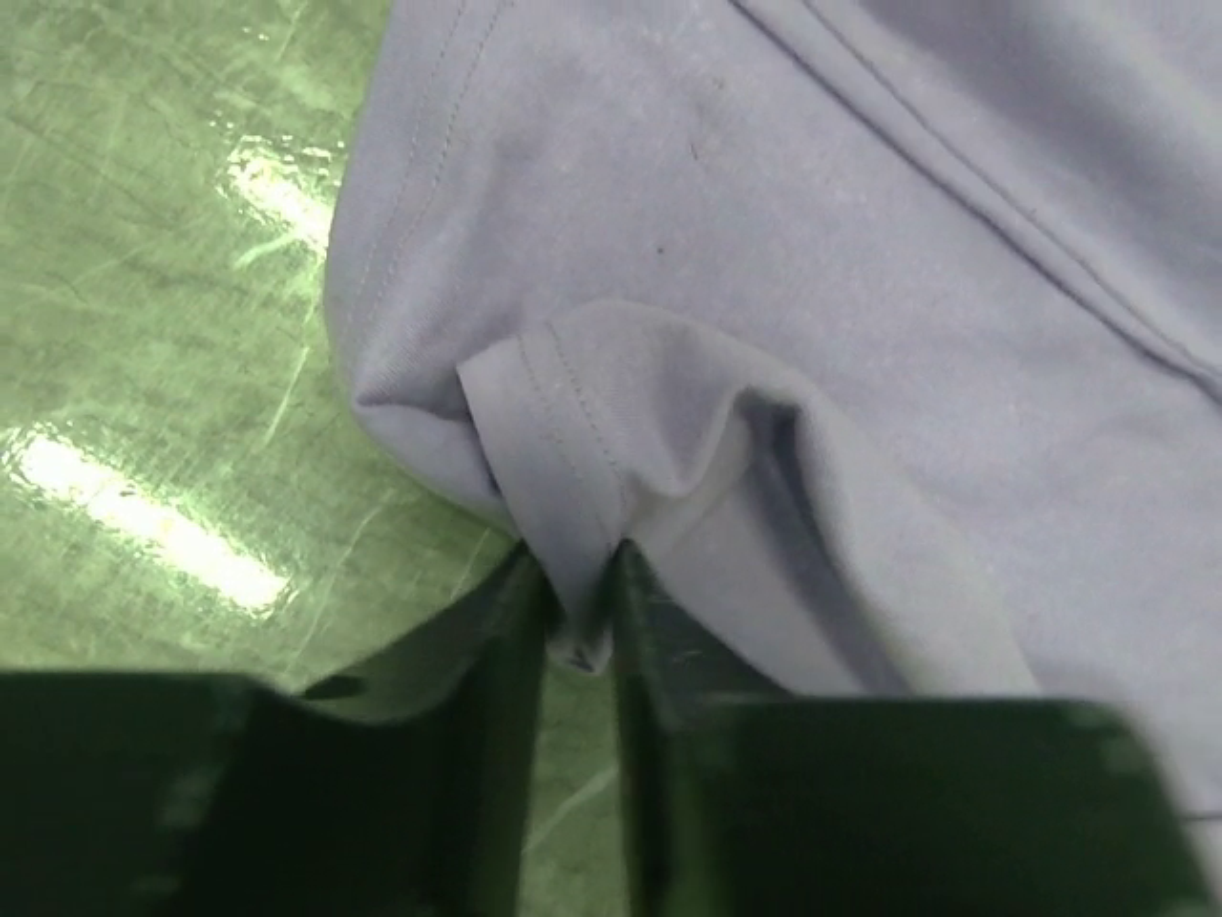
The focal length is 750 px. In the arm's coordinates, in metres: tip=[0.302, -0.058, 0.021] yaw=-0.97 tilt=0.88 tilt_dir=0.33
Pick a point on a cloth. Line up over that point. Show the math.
Cloth: pixel (821, 300)
Spot straight below the gripper: (578, 552)
Error right in the picture ≈ 0.058 m
Error up in the picture ≈ 0.054 m
Picture right, in the arm's axes = (cos(yaw), sin(yaw)) = (cos(-0.97), sin(-0.97)) = (0.565, -0.825)
Picture up, in the arm's axes = (-sin(yaw), cos(yaw)) = (0.825, 0.565)
Move = error right × picture right + error up × picture up = 0.058 × (0.565, -0.825) + 0.054 × (0.825, 0.565) = (0.077, -0.017) m
Goal = tip + move = (0.302, -0.058) + (0.077, -0.017) = (0.379, -0.075) m
Distance to move = √(0.077² + (-0.017)²) = 0.079 m
Lined up already (within 0.02 m)? 0.079 ≥ 0.02, so no
